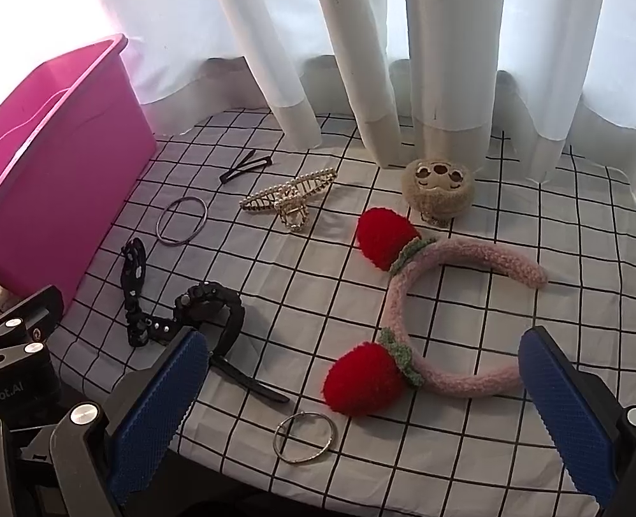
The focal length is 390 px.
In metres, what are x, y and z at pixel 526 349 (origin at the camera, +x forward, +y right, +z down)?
(0.101, 0.060, 0.028)

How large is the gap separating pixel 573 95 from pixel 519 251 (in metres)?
0.165

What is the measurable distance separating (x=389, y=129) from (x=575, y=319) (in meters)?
0.276

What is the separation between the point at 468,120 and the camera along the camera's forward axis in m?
0.352

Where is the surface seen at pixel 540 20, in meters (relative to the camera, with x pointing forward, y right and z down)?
(0.272, 0.201, -0.221)

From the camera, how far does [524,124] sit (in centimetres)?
37.4

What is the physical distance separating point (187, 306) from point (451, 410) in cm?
24.6

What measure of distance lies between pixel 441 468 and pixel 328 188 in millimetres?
315

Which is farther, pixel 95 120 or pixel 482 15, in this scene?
pixel 95 120

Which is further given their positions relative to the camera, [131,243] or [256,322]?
[131,243]

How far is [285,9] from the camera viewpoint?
388mm

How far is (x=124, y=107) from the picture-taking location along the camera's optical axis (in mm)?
453

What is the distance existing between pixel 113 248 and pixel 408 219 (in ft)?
1.210

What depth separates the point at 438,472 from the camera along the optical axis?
27.2 centimetres

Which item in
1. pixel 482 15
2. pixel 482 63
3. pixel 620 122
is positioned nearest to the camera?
pixel 482 15

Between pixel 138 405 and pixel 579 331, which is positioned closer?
pixel 138 405

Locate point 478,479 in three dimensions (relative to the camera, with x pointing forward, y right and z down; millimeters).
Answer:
(261, 122, 180)

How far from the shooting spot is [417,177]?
1.248ft

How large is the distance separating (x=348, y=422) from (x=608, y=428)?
0.272m

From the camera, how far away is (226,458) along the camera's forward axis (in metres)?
0.310

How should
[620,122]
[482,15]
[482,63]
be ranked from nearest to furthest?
[482,15], [482,63], [620,122]

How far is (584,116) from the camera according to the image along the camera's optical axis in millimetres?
356

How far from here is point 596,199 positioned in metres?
0.364
